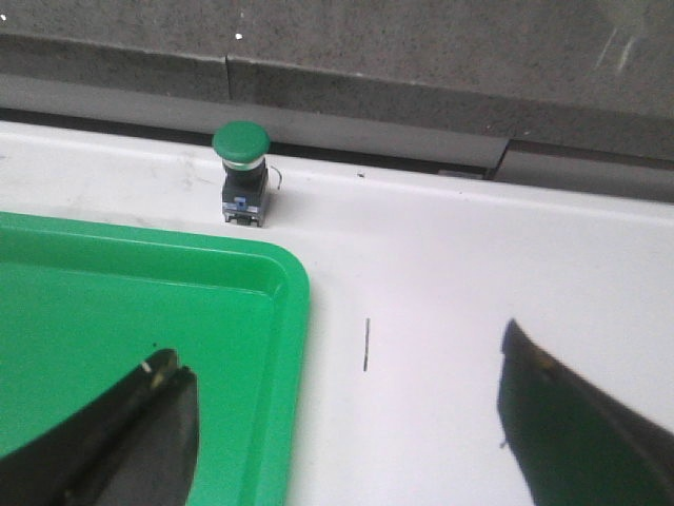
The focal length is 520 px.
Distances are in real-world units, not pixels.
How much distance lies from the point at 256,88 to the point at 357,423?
0.809 feet

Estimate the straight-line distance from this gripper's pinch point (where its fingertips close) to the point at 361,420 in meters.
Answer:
0.216

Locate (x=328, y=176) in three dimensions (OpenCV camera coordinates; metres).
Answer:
(-0.005, -0.054, 0.438)

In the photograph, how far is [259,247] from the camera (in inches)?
13.75

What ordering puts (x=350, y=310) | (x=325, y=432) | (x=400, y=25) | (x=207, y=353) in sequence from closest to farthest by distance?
(x=325, y=432)
(x=207, y=353)
(x=350, y=310)
(x=400, y=25)

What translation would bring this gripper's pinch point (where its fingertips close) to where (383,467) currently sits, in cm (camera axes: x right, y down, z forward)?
(2.6, 9.9, 18.6)

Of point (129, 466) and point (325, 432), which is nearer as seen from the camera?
point (129, 466)

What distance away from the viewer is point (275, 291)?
35.4 centimetres

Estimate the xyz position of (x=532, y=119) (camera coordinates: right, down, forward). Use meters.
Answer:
(0.148, -0.090, 0.387)

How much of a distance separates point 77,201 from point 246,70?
16.4cm

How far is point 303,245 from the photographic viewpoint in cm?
39.3

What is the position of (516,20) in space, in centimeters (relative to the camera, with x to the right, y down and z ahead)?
(15.4, -18.5, 44.1)

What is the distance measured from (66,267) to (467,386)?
0.918 ft

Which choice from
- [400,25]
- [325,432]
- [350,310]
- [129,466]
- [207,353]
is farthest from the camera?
[400,25]

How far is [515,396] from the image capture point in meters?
0.105

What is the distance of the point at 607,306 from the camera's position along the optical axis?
1.254 feet

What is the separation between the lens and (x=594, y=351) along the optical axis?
35.9 centimetres

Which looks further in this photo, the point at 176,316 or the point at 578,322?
the point at 578,322

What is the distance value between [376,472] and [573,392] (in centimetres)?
24.0

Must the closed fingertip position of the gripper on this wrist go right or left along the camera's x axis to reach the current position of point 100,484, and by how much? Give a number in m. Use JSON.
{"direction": "left", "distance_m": 0.037}

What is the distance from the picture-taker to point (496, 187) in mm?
447

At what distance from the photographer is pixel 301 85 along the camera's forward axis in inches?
15.06

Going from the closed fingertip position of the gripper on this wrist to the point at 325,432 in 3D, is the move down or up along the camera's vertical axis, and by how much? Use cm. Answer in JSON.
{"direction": "down", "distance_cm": 8.3}

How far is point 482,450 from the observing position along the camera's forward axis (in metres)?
0.313

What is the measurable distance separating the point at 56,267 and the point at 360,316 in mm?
211

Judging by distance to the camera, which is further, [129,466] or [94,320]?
[94,320]

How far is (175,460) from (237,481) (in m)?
0.207
